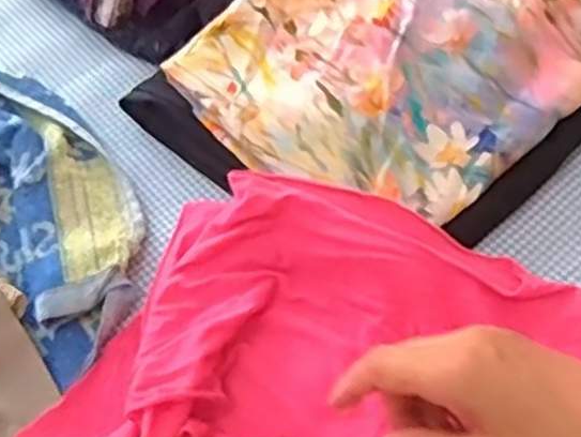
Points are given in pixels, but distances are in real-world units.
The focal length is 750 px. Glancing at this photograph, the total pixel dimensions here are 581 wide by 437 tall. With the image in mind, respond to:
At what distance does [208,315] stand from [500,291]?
16.9 centimetres

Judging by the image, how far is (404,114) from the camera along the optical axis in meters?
0.477

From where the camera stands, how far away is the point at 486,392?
308 millimetres

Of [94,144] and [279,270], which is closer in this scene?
[279,270]

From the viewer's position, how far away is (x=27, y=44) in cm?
60.2

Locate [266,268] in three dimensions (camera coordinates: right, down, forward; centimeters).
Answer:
(-1.4, 3.1, 45.8)

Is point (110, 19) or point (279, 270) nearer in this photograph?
point (279, 270)

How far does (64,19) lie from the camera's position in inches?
24.26

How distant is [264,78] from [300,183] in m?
0.082

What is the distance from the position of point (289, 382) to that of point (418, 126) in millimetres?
180

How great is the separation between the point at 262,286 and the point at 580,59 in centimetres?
25.6

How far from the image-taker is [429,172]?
0.460 metres

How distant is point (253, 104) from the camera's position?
48.5cm

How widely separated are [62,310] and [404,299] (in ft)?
0.660

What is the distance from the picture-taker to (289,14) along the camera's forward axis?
1.709 feet

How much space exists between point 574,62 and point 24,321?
0.382 meters

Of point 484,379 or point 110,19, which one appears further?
point 110,19

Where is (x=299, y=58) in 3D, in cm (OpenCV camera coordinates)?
(0.7, -10.3, 50.5)

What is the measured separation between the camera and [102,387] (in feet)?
1.447

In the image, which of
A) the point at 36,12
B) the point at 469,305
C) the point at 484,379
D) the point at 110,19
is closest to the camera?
the point at 484,379

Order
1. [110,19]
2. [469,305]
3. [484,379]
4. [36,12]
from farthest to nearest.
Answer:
1. [36,12]
2. [110,19]
3. [469,305]
4. [484,379]

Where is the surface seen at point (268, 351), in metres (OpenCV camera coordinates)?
(-0.013, 0.079, 0.436)

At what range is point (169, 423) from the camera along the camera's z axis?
1.257ft
